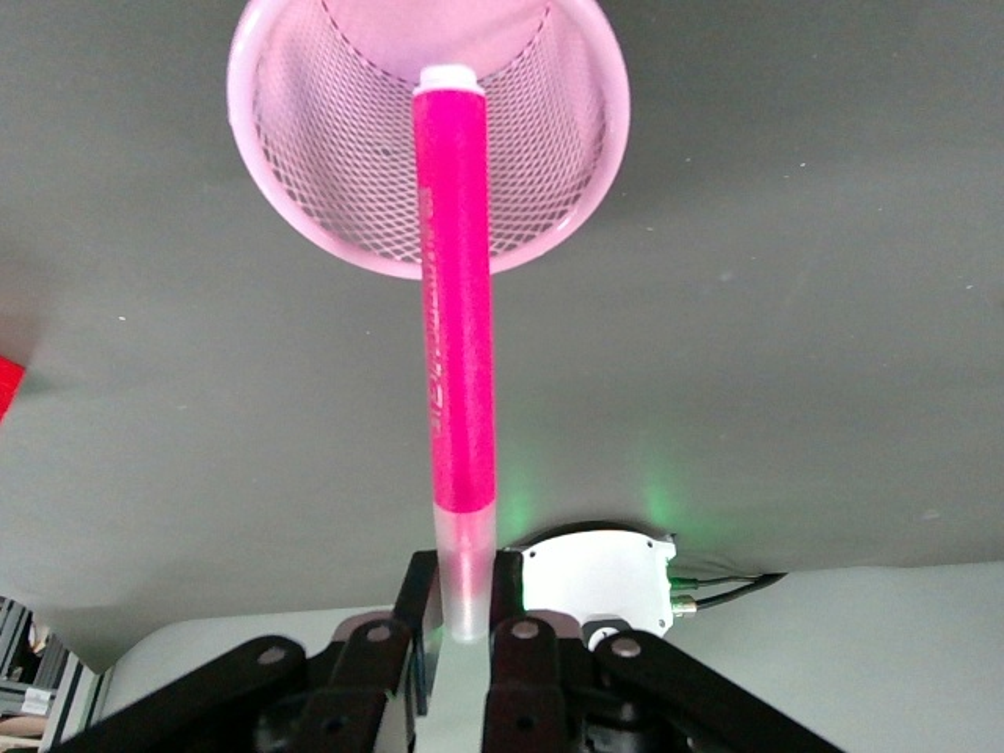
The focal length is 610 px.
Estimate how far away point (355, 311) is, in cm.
33.1
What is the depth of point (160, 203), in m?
0.264
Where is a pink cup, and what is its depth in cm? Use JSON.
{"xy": [582, 173], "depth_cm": 16.0}
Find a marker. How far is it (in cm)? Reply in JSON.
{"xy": [455, 312], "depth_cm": 12.4}
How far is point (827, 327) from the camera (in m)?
0.367
